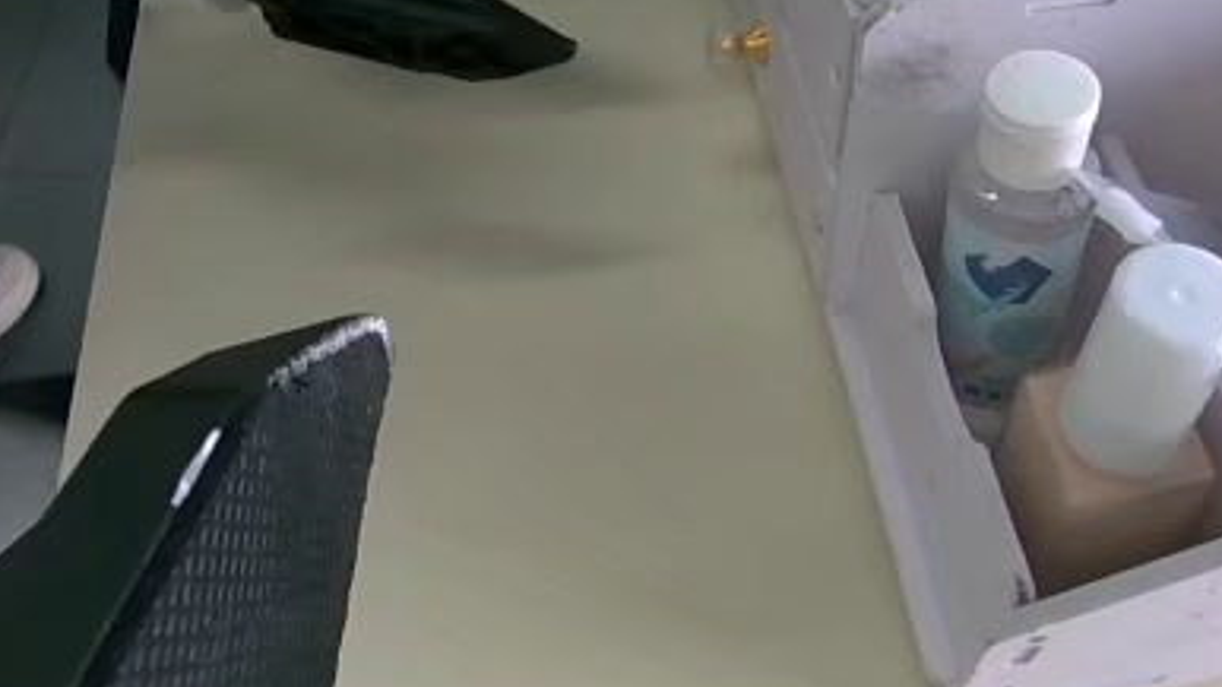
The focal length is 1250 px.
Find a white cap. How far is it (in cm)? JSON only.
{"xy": [1150, 362], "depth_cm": 21.9}
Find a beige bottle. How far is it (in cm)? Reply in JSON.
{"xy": [1109, 473], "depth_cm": 24.1}
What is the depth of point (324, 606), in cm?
8.5
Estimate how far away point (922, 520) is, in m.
0.289
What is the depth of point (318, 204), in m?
0.368
